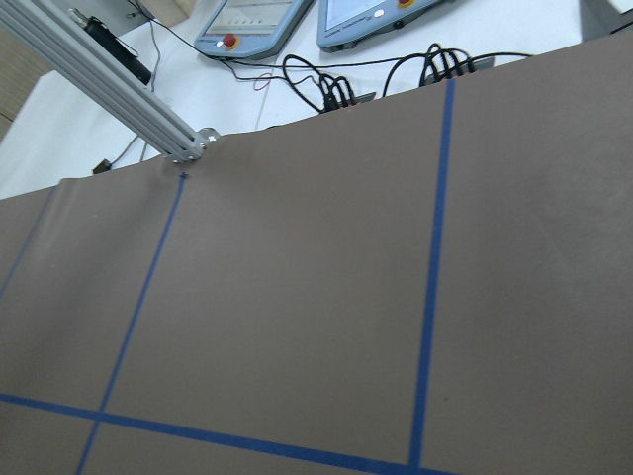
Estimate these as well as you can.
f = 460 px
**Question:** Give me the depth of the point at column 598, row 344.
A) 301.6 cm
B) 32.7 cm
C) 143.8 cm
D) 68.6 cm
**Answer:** B

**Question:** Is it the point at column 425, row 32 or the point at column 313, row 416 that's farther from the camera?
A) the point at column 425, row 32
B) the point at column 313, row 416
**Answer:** A

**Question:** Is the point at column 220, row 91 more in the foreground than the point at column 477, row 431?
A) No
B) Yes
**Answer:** A

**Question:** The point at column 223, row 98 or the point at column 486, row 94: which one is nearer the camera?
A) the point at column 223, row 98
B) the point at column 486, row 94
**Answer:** B

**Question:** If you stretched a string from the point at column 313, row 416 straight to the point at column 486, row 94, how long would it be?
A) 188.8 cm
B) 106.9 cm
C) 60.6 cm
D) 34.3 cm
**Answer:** D

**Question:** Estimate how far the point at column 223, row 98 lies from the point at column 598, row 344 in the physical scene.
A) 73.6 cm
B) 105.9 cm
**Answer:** A

